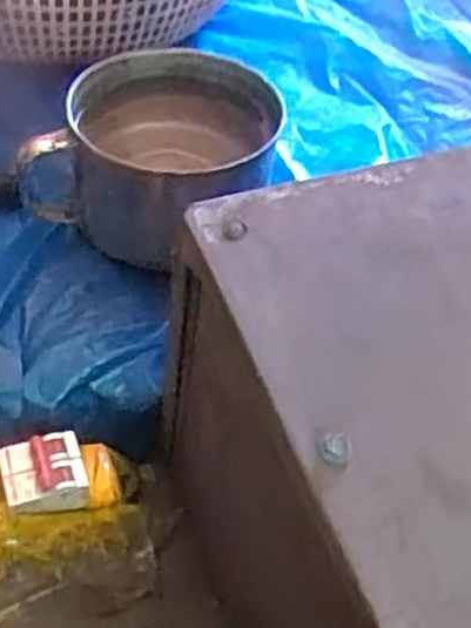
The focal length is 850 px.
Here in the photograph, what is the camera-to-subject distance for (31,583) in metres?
0.48

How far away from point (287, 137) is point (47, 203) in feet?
0.64

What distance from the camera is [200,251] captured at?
36.2 cm

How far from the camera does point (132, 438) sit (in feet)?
1.72

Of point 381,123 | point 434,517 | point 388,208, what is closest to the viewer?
point 434,517

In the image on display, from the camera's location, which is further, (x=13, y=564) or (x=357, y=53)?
(x=357, y=53)

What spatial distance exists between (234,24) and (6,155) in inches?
10.50

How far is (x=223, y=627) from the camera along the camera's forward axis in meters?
0.48

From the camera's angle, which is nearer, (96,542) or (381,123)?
(96,542)

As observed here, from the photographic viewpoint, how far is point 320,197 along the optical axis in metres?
0.38

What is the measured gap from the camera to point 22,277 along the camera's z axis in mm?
538

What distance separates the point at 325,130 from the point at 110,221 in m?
0.22

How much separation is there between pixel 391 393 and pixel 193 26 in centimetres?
47.7

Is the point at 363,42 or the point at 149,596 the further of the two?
the point at 363,42

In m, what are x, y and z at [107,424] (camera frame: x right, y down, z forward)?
(-0.078, 0.067, 0.513)

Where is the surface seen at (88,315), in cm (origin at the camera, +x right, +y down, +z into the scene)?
(-9.1, 0.1, 52.0)

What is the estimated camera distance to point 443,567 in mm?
287

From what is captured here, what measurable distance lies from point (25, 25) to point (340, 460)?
0.47m

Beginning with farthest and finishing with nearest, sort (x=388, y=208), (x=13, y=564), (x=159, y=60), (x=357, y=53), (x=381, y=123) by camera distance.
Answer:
(x=357, y=53), (x=381, y=123), (x=159, y=60), (x=13, y=564), (x=388, y=208)

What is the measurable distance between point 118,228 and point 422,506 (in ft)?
0.96

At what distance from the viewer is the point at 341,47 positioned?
728 millimetres

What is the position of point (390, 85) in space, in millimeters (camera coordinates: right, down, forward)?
(127, -190, 706)

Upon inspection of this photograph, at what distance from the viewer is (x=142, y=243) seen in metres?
0.53
